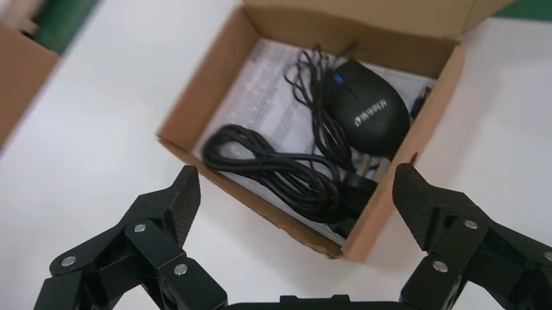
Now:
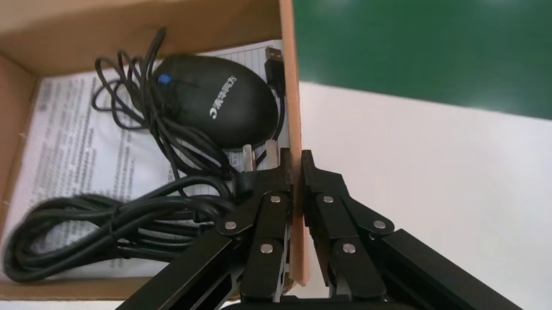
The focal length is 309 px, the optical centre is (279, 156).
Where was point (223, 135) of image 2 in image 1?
moved
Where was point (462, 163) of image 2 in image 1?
out of view
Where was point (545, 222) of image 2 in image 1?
out of view
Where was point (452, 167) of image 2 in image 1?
out of view
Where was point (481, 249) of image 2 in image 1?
out of view
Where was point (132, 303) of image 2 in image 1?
on the gripper
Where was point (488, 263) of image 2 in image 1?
out of view
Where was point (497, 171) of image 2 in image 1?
out of view
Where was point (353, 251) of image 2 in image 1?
on the gripper
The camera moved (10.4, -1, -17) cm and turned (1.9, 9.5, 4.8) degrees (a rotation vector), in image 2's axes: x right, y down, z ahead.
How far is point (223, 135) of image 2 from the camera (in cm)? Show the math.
In image 1: it moved, so can't triangulate
Depth ≈ 19.7 cm
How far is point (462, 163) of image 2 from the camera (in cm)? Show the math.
In image 1: out of view, so can't triangulate
Depth ≈ 35.1 cm
